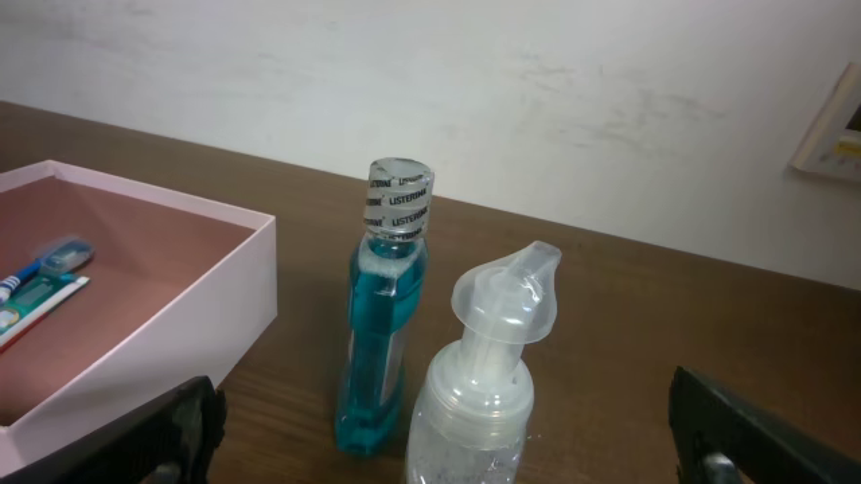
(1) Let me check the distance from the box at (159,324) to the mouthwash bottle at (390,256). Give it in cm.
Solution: 11.9
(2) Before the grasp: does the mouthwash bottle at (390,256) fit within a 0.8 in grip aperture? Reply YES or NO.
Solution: NO
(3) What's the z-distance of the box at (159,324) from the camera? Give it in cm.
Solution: 21.3
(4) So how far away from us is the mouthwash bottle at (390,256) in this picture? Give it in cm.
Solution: 20.9
